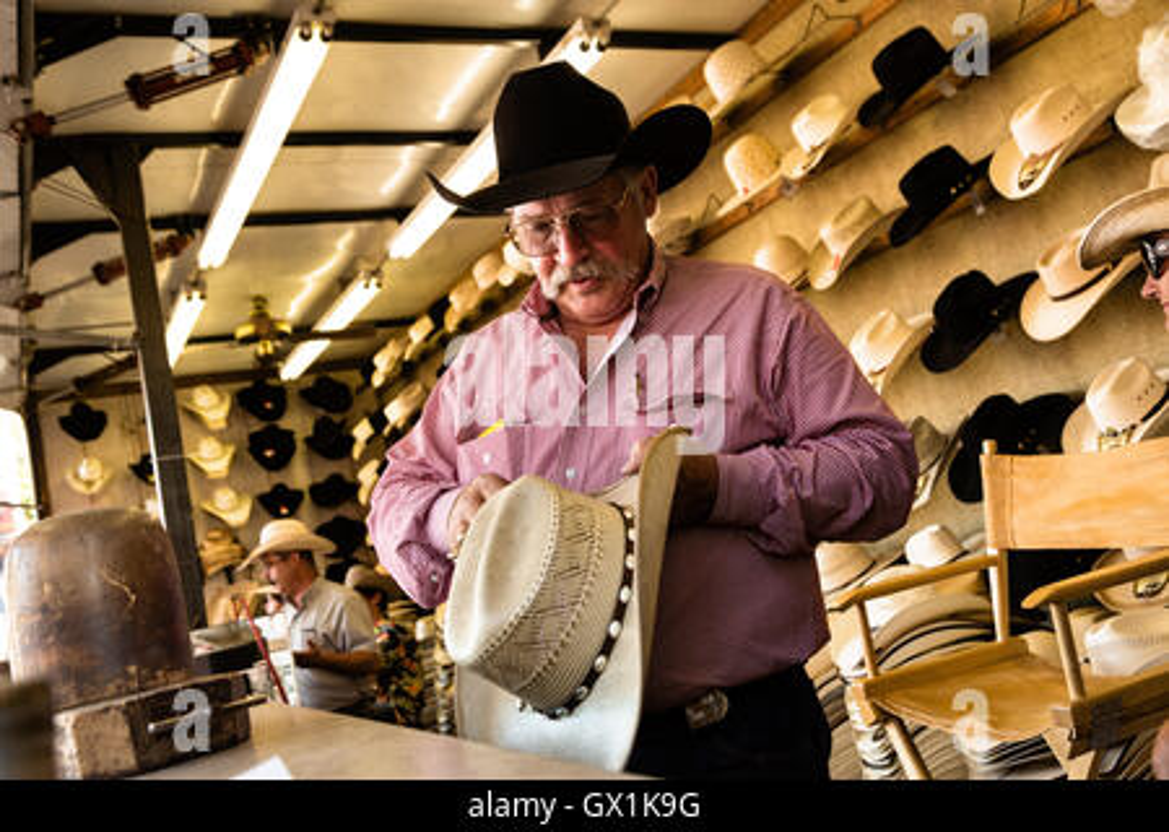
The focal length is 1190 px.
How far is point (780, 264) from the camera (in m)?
5.566
